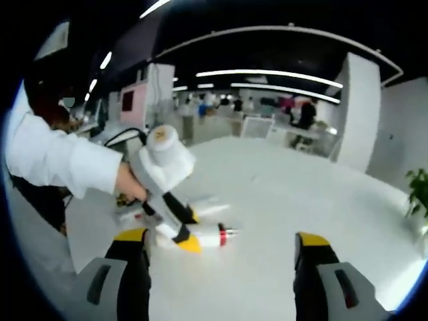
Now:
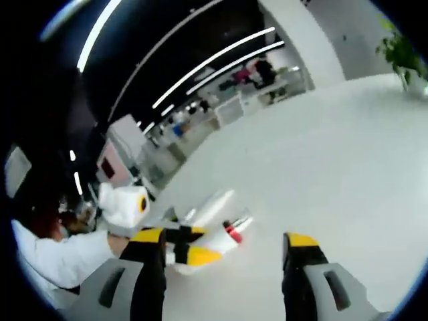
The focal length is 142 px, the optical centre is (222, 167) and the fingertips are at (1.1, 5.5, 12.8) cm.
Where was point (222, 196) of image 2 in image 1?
[218, 205]
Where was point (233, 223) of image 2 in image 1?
[227, 229]
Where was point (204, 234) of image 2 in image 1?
[198, 223]
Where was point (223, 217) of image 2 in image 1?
[218, 220]
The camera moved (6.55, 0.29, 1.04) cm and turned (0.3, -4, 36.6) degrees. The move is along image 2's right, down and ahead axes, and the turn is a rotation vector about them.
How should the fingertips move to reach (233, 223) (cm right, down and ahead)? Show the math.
Match in image 1: (227, 229)
Lens distortion: too large to triangulate
Depth ≈ 23.1 cm
Right of the camera ≈ 1.9 cm
Down from the camera ≈ 9.6 cm
From the fingertips = (right, down, depth) - fingertips = (1.9, 9.6, 23.1) - (1.1, 5.5, 12.8) = (0.8, 4.1, 10.3) cm
Would the fingertips close on that exact spot? no
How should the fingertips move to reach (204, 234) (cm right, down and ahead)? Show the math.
Match in image 1: (198, 223)
Lens distortion: small
With the camera's turn undone = (198, 223) rotated by (-0.3, 4, -36.6) degrees = (246, 224)
Disparity in x = 246 - 204 = 42 px
Pixels from centre = 246 - 222 = 24 px
Depth = (focal length · move right - pixels from centre · move ahead) / disparity = (142 · 6.55 - 24 · 1.04) / 42 = (930.1 - 24.96) / 42 = 905.14 / 42 = 21.6 cm
Right of the camera ≈ -2.9 cm
Down from the camera ≈ 11.2 cm
From the fingertips = (right, down, depth) - fingertips = (-2.9, 11.2, 21.6) - (1.1, 5.5, 12.8) = (-4.0, 5.7, 8.8) cm
Would the fingertips close on that exact spot? no
